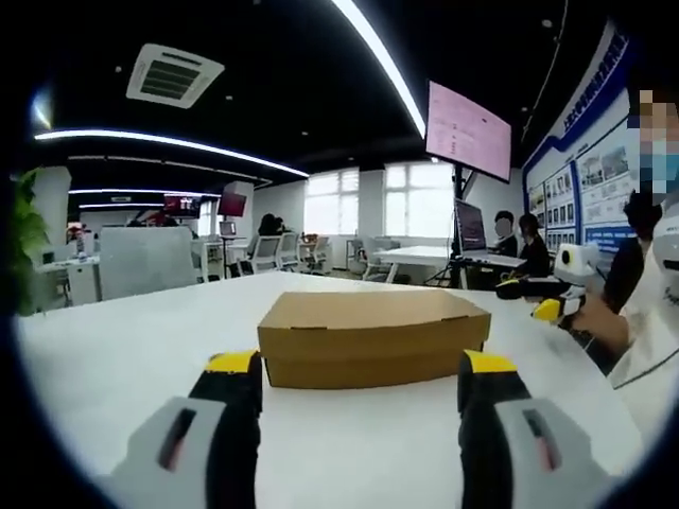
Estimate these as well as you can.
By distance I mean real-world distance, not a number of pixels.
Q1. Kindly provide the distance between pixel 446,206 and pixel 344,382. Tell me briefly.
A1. About 5.10 m.

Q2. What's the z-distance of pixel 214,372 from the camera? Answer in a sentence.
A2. The depth is 0.08 m.

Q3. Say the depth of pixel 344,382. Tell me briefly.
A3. Looks like 0.25 m.

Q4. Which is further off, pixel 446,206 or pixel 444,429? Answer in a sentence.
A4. That's pixel 446,206.

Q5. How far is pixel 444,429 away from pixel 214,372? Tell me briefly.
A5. Around 0.22 m.

